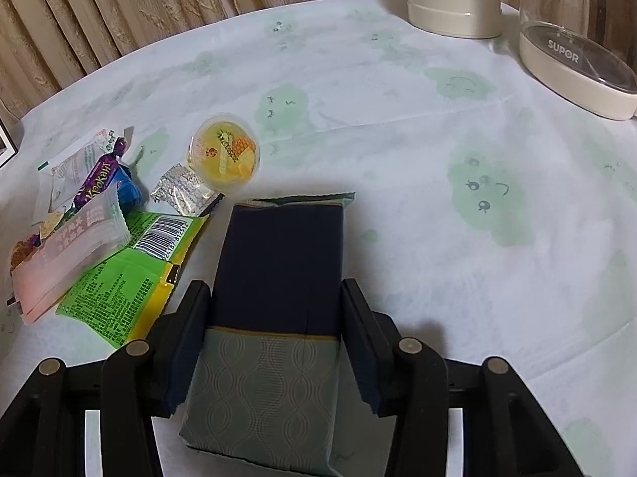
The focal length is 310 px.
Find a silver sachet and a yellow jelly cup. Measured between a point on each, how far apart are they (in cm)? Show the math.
Silver sachet: pixel (185, 188), depth ~ 18.9 cm
Yellow jelly cup: pixel (225, 152), depth ~ 18.1 cm
Gap across the image ~ 3.4 cm
Depth gap = 18.9 - 18.1 = 0.8 cm
Total distance = sqrt(gap across the image**2 + depth gap**2) = sqrt(3.4**2 + 0.8**2) = 3.5 cm
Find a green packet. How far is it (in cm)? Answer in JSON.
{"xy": [123, 284], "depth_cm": 14.4}
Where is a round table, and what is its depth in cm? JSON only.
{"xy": [427, 167], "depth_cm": 15.9}
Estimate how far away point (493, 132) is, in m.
0.160
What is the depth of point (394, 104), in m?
0.204
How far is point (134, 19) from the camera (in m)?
0.739
